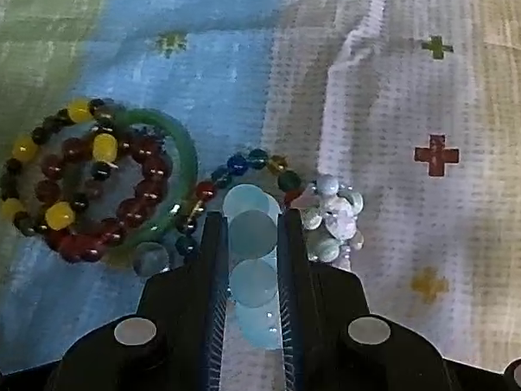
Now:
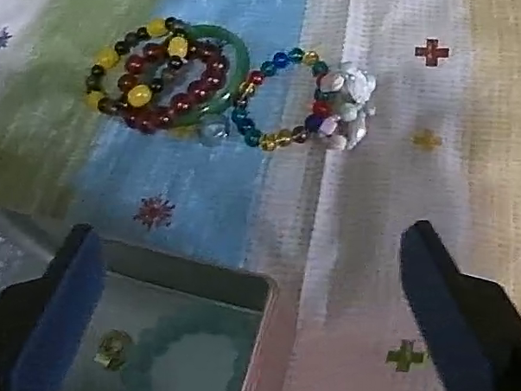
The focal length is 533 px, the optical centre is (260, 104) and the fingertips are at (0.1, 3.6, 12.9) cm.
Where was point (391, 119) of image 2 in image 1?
[382, 254]
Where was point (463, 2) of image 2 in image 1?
[475, 77]
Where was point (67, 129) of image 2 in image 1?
out of view
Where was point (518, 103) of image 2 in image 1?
out of view
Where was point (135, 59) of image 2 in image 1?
[53, 160]
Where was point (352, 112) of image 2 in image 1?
[332, 250]
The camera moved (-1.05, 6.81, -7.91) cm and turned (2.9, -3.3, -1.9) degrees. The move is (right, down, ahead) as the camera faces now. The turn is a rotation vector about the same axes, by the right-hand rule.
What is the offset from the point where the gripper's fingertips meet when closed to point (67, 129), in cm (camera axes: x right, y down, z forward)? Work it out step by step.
Match in image 1: out of view, so can't triangulate
Depth: about 33.1 cm
Right of the camera: about -12.5 cm
Down from the camera: about 1.6 cm
From the fingertips = (right, down, depth) - fingertips = (-12.5, 1.6, 33.1) - (0.1, 3.6, 12.9) = (-12.6, -2.0, 20.2) cm
Between the fingers? no
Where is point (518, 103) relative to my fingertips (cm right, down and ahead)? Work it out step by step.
Match in image 1: out of view, so can't triangulate
Depth: about 27.2 cm
Right of the camera: about 14.4 cm
Down from the camera: about -0.1 cm
From the fingertips = (right, down, depth) - fingertips = (14.4, -0.1, 27.2) - (0.1, 3.6, 12.9) = (14.3, -3.7, 14.3) cm
Between the fingers? no
